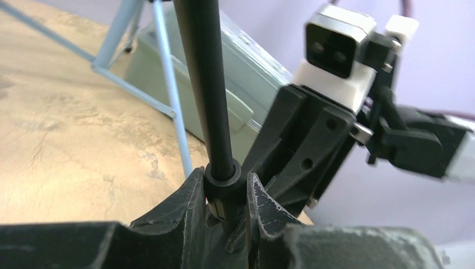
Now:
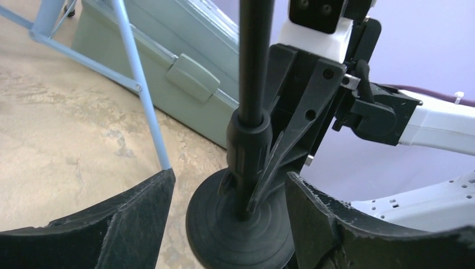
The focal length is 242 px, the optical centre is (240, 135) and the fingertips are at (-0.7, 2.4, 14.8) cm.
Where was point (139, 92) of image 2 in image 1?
[173, 117]
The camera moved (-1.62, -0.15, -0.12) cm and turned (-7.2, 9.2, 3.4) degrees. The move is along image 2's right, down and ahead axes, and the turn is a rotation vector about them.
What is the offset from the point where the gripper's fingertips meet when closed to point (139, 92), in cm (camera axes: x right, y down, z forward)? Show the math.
In image 1: (173, 117)
Lens distortion: small, but the shift is too small to rely on once the turn is undone
Estimated depth ≈ 31.8 cm
Right of the camera = (x − centre x) × depth ÷ focal length = (139 − 240) × 31.8 ÷ 242 = -13.3 cm
Down from the camera = (y − centre y) × depth ÷ focal length = (92 − 135) × 31.8 ÷ 242 = -5.7 cm
From the fingertips = (right, down, depth) − fingertips = (-13.3, -5.7, 31.8) − (-0.7, 2.4, 14.8) = (-12.6, -8.1, 17.0) cm
Between the fingers? no
